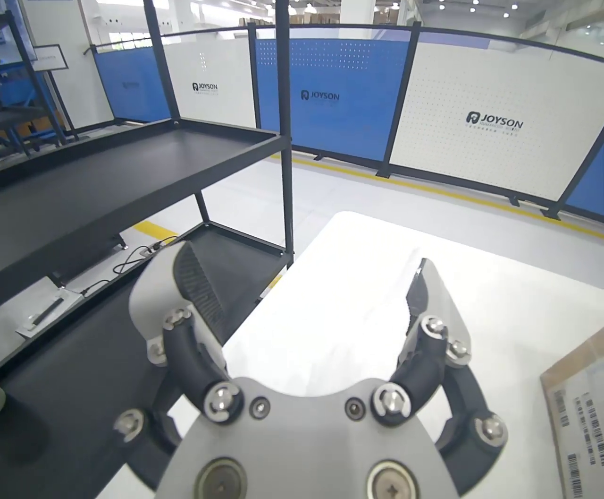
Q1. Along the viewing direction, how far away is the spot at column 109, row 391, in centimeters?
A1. about 41.8 cm

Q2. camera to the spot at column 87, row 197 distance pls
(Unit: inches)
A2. about 10.9 in

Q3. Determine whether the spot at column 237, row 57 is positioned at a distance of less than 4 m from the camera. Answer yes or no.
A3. yes

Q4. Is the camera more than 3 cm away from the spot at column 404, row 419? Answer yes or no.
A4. yes

